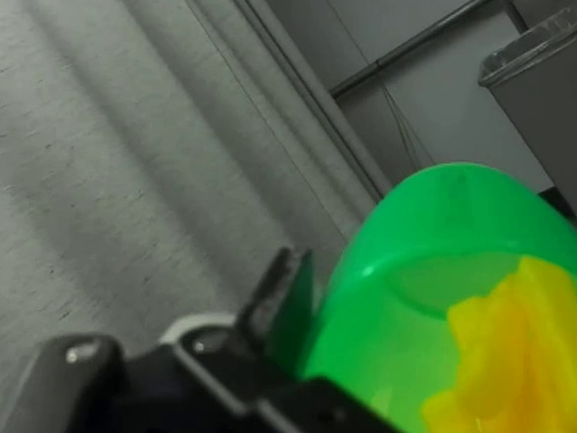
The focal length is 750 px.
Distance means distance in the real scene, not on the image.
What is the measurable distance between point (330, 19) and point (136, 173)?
5.749 feet

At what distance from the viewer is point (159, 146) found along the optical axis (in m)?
1.674

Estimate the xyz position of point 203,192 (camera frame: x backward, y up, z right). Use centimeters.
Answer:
(-169.9, 5.5, -19.1)

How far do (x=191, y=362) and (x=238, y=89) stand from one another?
1.932m

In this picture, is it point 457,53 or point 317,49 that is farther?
point 317,49

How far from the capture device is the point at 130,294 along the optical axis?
1.409 meters

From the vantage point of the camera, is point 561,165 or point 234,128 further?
point 561,165

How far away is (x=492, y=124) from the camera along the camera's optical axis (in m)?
2.931

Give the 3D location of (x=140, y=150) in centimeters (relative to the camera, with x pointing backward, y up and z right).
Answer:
(-162.3, 14.3, -31.9)

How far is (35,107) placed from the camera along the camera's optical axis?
4.827 feet

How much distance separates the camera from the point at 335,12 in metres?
3.072

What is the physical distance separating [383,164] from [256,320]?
3.174 metres

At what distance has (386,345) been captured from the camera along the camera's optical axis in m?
0.145

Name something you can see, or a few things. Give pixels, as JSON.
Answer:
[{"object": "blocky yellow fries", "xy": [535, 359]}]

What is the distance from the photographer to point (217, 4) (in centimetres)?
215.8

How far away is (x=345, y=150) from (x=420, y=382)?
222.0cm

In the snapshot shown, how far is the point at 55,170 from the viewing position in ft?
4.689

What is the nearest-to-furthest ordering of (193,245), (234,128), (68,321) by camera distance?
1. (68,321)
2. (193,245)
3. (234,128)
